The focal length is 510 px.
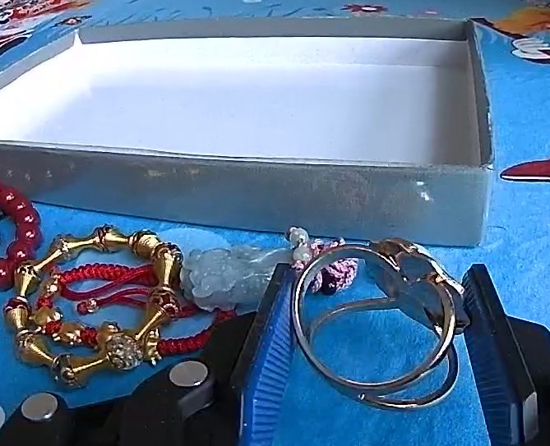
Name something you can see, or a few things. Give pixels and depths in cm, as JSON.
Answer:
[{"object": "pale jade pendant", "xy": [228, 270], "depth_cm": 14.9}]

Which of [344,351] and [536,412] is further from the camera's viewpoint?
[344,351]

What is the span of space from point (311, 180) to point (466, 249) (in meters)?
0.057

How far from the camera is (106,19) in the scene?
498 mm

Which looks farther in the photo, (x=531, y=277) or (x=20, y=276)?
(x=20, y=276)

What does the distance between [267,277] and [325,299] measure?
1.9cm

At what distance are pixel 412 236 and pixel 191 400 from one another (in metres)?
0.110

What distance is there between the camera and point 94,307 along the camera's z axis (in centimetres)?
16.1

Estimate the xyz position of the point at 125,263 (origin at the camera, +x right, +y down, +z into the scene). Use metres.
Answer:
(-0.054, 0.015, 0.178)

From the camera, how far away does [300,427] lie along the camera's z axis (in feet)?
0.397

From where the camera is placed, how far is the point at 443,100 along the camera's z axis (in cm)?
24.8

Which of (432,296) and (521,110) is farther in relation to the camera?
(521,110)

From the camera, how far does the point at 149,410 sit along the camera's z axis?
0.235 feet

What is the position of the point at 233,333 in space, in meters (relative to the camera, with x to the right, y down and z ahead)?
(-0.008, 0.021, 0.094)

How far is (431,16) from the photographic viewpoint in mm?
399

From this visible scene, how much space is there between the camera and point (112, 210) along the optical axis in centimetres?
20.2

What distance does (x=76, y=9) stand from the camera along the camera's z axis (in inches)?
21.24
